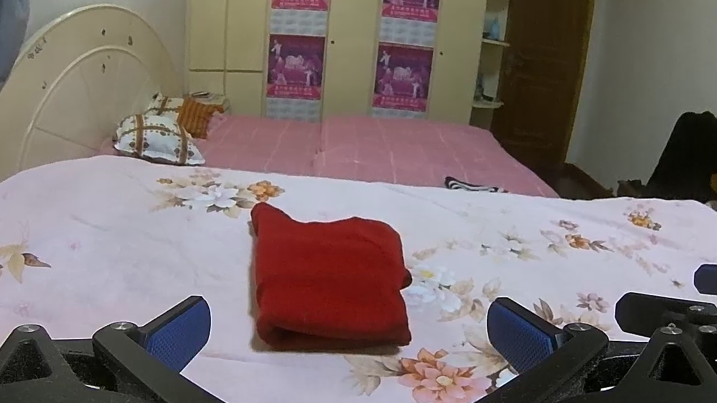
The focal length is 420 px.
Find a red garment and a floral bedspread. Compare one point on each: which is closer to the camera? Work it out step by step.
Red garment: pixel (328, 272), depth ≈ 48.9 cm
Floral bedspread: pixel (95, 237), depth ≈ 56.3 cm
Depths: 48.9 < 56.3
Closer: red garment
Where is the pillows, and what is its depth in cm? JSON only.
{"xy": [158, 138], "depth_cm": 157.6}
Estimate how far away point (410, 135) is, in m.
2.143
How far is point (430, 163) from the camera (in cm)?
175.2
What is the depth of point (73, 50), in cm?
133.5
